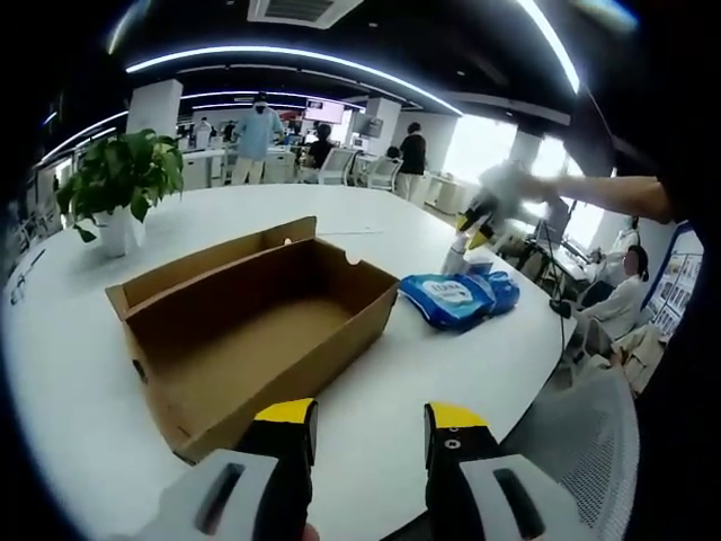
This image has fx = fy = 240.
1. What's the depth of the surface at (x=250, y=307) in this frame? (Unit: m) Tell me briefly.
The distance from the camera to the surface at (x=250, y=307) is 0.304 m.
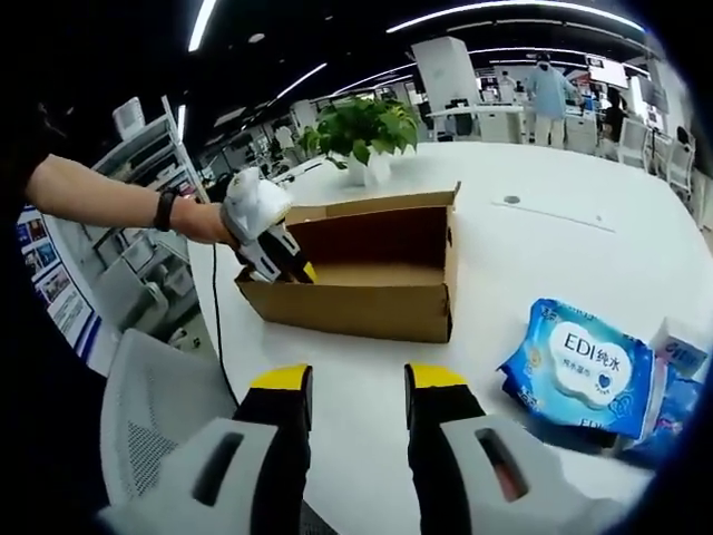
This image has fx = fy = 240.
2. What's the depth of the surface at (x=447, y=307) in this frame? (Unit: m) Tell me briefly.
The distance from the camera to the surface at (x=447, y=307) is 0.202 m.
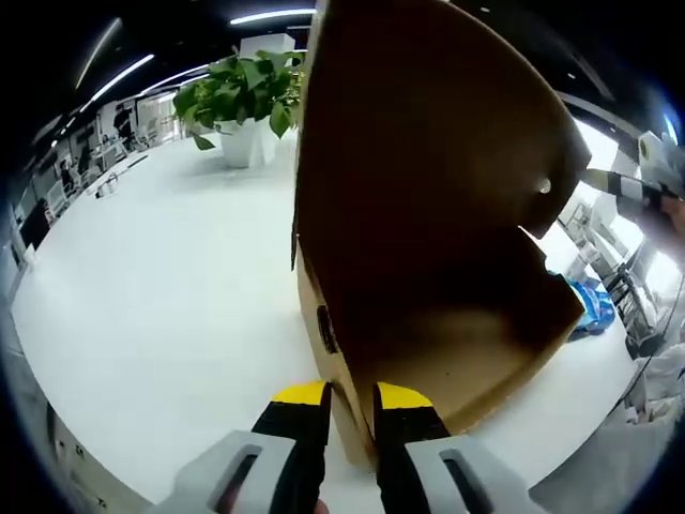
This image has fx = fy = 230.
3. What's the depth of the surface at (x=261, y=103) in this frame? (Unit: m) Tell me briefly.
The distance from the camera to the surface at (x=261, y=103) is 0.314 m.
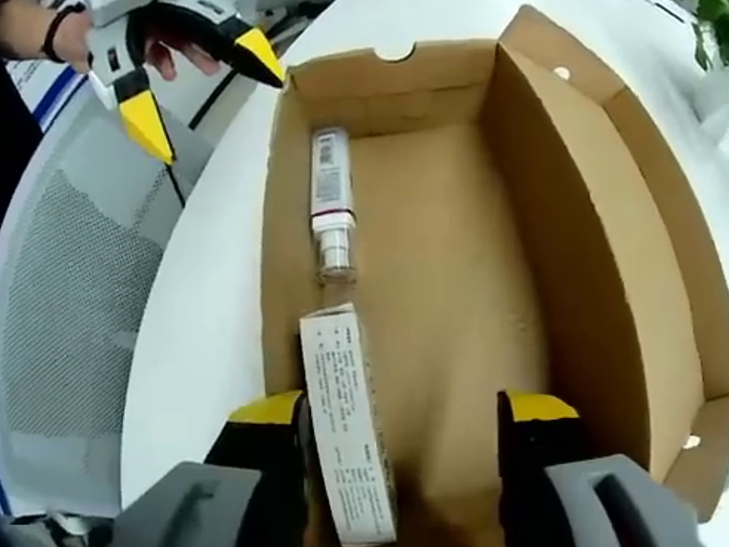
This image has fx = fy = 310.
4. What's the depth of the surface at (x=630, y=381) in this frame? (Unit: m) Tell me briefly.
The distance from the camera to the surface at (x=630, y=381) is 0.094 m.
